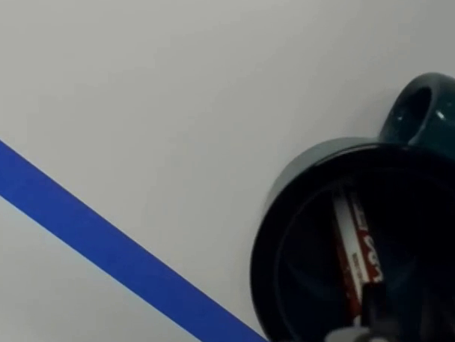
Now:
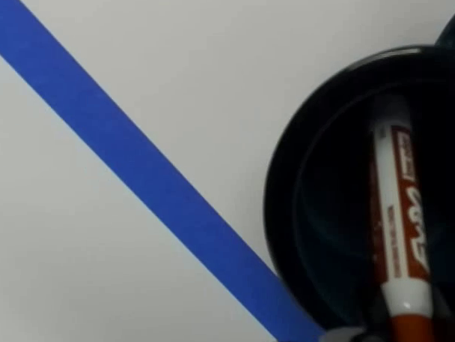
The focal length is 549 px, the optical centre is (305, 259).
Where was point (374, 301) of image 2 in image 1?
on the gripper
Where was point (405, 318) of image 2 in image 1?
out of view
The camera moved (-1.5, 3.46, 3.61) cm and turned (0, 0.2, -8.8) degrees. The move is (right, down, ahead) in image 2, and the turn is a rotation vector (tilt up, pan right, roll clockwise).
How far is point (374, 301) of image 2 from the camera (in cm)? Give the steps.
Match in image 1: it moves with the camera, so can't triangulate
Estimated depth ≈ 15.2 cm
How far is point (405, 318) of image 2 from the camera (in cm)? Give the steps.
Match in image 1: out of view, so can't triangulate
Estimated depth ≈ 15.6 cm
